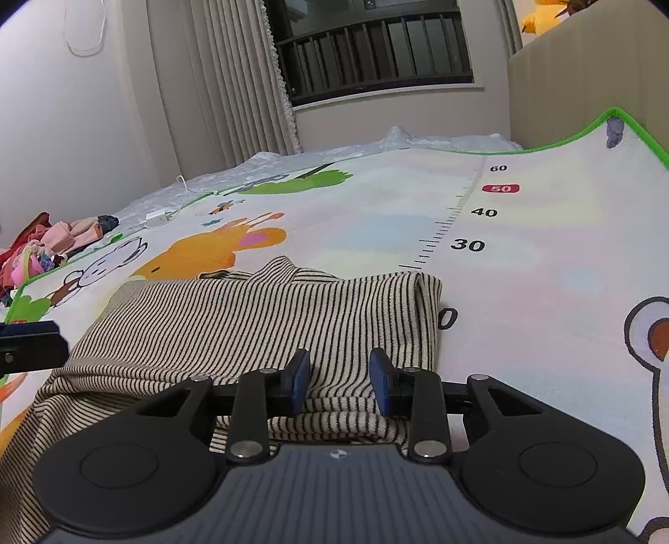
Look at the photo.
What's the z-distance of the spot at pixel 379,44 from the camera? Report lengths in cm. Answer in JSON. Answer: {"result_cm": 162.9}
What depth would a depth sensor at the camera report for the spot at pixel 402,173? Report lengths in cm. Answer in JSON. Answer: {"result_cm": 51.8}
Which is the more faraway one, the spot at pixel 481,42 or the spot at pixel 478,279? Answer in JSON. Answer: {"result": "spot at pixel 481,42"}
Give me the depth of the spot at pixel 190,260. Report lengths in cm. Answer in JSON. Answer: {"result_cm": 37.2}
